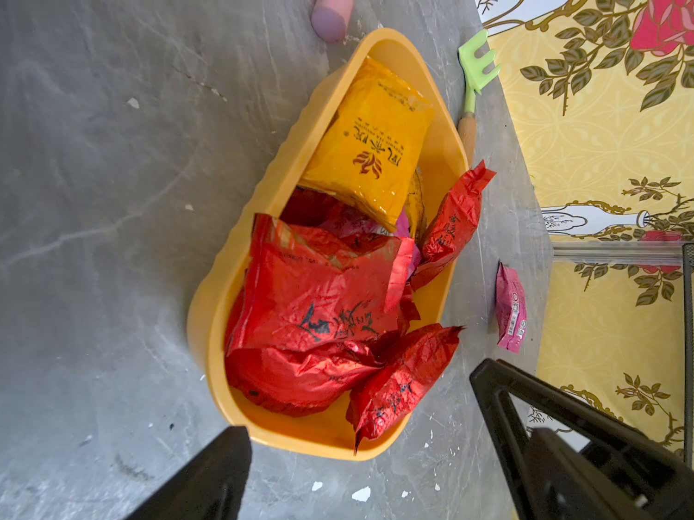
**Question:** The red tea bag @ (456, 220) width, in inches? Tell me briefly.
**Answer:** The span of the red tea bag @ (456, 220) from edge to edge is 1.3 inches.

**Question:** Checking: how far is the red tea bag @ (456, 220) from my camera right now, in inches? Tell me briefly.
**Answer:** The distance between the lens and the red tea bag @ (456, 220) is 9.0 inches.

